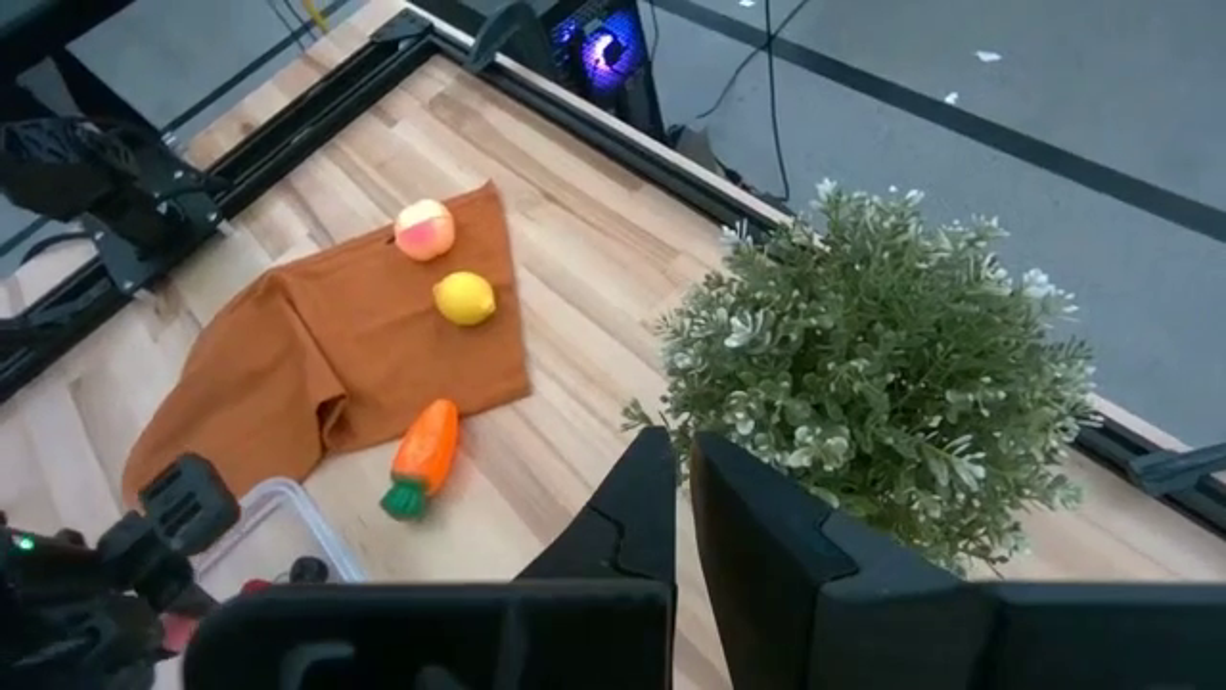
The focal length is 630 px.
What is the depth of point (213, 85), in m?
2.43
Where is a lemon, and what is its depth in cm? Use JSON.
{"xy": [464, 298], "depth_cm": 50.2}
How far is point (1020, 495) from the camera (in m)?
0.24
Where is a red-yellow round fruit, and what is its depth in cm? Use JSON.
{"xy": [424, 229], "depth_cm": 54.6}
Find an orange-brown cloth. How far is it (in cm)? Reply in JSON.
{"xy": [288, 374], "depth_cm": 54.9}
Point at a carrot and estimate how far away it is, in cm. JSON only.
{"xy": [416, 457], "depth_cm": 44.6}
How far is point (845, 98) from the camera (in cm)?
163.3
